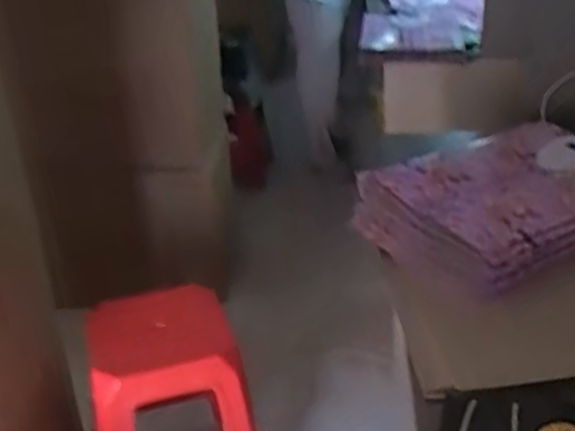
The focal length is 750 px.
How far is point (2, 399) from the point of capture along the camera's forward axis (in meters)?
2.035

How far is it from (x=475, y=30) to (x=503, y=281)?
4.567 ft

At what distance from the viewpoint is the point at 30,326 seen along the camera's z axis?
72.10 inches

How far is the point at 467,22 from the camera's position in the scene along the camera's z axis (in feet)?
7.349

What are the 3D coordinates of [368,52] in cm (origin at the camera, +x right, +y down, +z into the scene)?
(23.0, -46.1, 213.6)

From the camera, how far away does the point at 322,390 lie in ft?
6.298

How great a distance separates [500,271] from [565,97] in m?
0.630

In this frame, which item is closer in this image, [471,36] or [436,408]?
[436,408]

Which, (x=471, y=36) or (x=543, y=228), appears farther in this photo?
(x=471, y=36)

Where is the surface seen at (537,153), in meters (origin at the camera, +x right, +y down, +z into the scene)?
(0.408, -0.102, 1.211)

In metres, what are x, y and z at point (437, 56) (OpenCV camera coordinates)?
(0.403, -0.427, 2.013)

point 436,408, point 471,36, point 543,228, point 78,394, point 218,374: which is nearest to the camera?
point 436,408

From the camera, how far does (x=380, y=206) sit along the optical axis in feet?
3.941

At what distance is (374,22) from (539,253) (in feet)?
4.417

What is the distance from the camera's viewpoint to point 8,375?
197.3 centimetres

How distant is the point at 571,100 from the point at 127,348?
1.140m

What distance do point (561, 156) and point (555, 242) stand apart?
0.222 m

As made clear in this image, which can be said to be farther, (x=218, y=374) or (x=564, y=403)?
(x=218, y=374)

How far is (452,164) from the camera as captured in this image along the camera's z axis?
1.290 metres

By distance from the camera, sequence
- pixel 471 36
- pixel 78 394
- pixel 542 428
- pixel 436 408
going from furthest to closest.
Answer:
pixel 471 36
pixel 78 394
pixel 436 408
pixel 542 428

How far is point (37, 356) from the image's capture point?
1915 mm

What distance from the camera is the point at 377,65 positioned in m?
2.293

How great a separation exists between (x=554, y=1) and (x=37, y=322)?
141.1 centimetres
